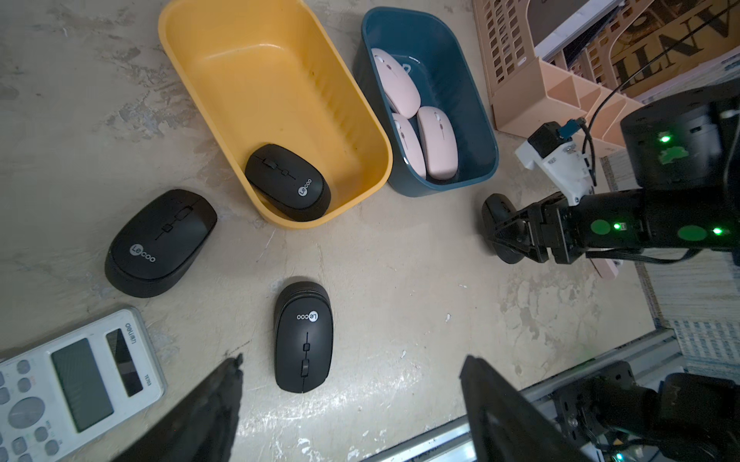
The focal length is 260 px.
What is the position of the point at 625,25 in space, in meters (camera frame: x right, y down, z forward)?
(0.526, -0.369, 0.509)

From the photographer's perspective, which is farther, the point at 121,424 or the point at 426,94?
the point at 426,94

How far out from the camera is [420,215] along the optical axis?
0.364 metres

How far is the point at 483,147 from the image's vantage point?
36.9cm

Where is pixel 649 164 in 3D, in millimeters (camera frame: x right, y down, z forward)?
(236, -46, 210)

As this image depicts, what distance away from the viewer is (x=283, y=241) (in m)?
0.288

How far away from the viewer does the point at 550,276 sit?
436mm

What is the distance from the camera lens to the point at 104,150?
0.246 m

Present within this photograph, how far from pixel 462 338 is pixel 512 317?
0.331 feet

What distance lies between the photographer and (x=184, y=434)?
2.44 inches

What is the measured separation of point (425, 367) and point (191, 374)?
0.813ft

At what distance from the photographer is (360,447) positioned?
10.60 inches

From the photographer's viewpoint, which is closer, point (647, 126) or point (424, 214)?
point (647, 126)

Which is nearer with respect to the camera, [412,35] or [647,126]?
[647,126]

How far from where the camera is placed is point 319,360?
250 mm

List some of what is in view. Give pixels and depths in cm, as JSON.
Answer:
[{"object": "side black mouse", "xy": [160, 242], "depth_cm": 22.5}]

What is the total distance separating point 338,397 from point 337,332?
0.060 meters

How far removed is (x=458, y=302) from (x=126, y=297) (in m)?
0.365
